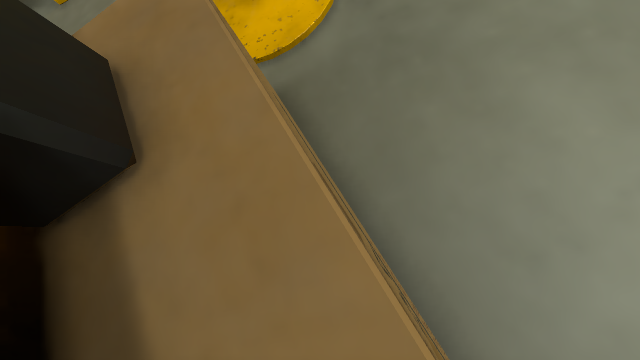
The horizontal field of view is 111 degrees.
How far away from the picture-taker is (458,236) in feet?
1.05

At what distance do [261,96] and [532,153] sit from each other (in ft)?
1.26

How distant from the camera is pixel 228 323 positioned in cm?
12.7

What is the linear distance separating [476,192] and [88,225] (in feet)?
1.43

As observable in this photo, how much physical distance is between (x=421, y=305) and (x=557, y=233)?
0.655 ft

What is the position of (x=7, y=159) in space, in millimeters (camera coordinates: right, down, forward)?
(-167, -11, 120)

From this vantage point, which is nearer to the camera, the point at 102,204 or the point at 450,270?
the point at 102,204

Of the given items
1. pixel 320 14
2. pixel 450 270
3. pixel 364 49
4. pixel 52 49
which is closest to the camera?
pixel 52 49

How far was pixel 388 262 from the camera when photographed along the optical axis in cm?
33.3

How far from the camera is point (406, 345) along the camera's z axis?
10.4cm

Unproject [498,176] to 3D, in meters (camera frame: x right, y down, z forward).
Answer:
(0.259, -0.005, 0.326)

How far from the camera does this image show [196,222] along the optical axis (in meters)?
0.15

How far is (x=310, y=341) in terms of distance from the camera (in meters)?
0.12

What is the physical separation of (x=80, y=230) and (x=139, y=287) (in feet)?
0.26

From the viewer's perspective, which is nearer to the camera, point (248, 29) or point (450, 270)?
point (450, 270)

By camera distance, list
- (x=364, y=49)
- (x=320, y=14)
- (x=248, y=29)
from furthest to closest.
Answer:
(x=248, y=29) > (x=320, y=14) > (x=364, y=49)

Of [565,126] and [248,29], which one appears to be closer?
[565,126]

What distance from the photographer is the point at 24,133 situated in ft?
0.38

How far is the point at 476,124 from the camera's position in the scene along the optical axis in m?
0.35

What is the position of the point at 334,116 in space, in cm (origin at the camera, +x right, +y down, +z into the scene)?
(2.7, -11.8, 41.7)

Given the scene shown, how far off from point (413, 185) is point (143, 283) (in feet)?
1.11

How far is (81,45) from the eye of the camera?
0.603 feet

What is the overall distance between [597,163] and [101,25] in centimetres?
62.7
